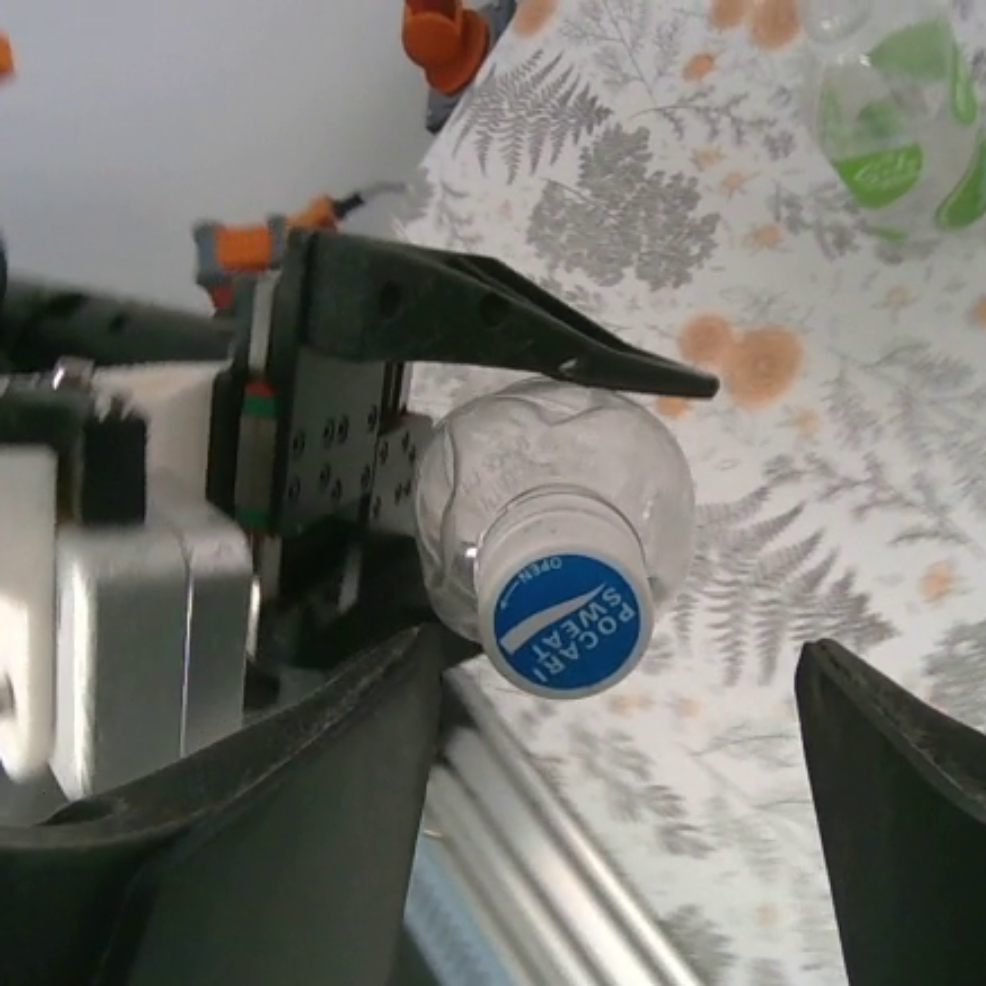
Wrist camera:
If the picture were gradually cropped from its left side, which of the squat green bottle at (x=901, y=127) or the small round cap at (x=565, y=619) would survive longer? The squat green bottle.
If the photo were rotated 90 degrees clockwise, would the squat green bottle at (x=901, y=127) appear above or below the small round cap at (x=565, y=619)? Below.
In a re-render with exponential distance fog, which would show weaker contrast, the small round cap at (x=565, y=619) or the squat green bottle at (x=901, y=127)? The squat green bottle.
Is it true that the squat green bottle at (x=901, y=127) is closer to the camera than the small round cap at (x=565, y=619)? No.
